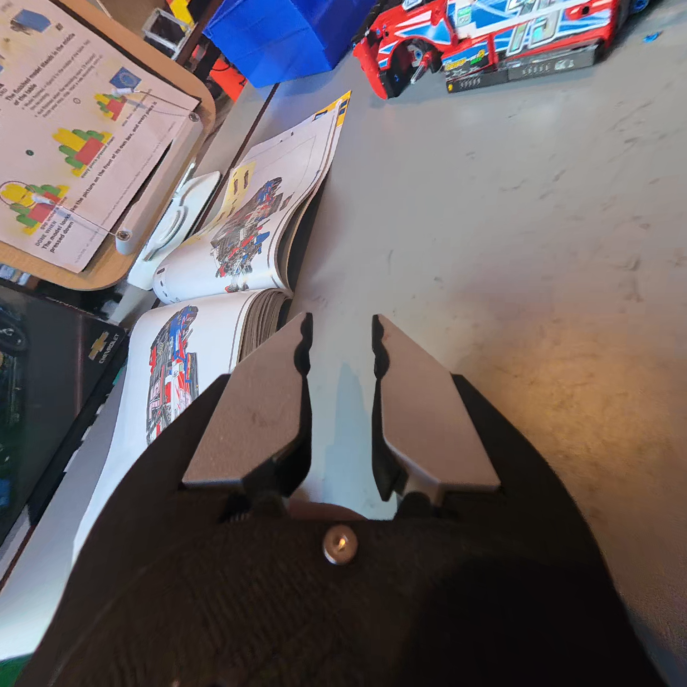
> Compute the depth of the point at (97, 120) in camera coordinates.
approximately 35.1 cm
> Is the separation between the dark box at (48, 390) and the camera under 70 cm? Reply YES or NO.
YES
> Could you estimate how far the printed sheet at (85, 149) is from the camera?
approximately 34.2 cm
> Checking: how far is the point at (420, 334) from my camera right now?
approximately 16.4 cm
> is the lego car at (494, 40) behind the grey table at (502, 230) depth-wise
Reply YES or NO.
YES
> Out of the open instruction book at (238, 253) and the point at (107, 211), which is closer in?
the open instruction book at (238, 253)
